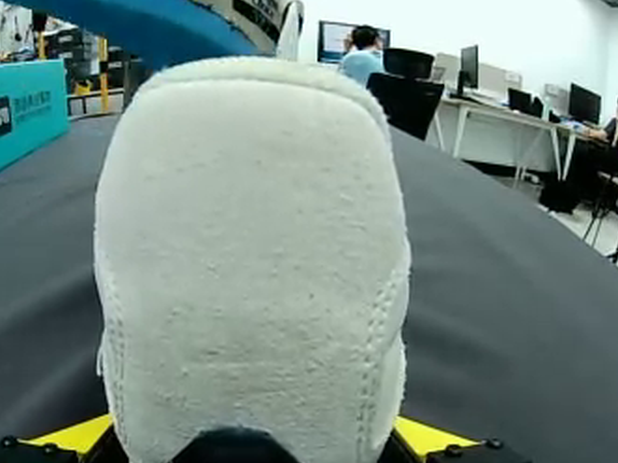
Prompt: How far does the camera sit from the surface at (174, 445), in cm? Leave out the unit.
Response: 5.9

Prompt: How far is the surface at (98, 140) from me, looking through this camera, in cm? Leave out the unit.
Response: 57.4

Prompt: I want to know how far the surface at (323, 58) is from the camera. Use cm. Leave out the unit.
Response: 304.1

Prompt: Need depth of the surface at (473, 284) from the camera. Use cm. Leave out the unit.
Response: 23.7

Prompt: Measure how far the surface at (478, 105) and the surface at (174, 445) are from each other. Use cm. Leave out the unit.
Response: 336.1

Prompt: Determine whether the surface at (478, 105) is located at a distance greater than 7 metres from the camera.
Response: nope

